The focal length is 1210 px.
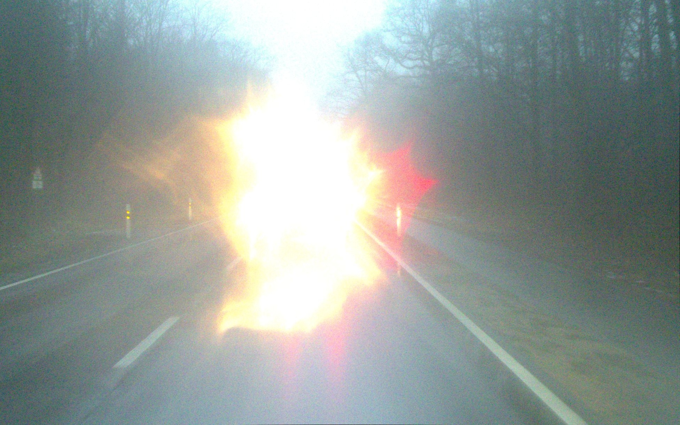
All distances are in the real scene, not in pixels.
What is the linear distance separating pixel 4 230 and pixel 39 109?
24551 millimetres

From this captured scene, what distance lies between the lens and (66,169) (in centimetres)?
6099

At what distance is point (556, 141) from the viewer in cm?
5628

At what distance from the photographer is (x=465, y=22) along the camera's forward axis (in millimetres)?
42508

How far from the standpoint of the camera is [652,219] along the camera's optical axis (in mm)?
31599

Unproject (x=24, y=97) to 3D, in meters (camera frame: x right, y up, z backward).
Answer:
(-15.93, 5.62, -61.80)

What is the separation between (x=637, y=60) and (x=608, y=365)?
78.4 ft

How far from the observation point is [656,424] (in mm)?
8409

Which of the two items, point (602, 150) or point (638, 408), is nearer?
point (638, 408)

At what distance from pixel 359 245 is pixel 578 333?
16.1m

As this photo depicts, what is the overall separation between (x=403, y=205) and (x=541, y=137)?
20.3 metres

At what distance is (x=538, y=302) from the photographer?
17538mm

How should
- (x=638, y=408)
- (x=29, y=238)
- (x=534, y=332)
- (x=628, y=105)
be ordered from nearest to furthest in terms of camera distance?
(x=638, y=408)
(x=534, y=332)
(x=628, y=105)
(x=29, y=238)

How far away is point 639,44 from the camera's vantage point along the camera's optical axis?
33677mm

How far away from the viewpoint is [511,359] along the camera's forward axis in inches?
436

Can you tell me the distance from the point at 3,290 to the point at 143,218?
1890 centimetres

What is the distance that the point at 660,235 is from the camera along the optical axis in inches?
1189

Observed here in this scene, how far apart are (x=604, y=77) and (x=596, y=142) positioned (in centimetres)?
197

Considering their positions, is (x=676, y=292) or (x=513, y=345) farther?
(x=676, y=292)

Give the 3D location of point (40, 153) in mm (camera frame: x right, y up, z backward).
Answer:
(-15200, 2782, -62011)

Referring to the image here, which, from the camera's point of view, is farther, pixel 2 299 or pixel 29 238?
pixel 29 238

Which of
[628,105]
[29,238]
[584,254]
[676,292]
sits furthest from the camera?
[29,238]

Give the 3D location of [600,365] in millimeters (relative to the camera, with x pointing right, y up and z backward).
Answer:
(2386, -1417, -11021)
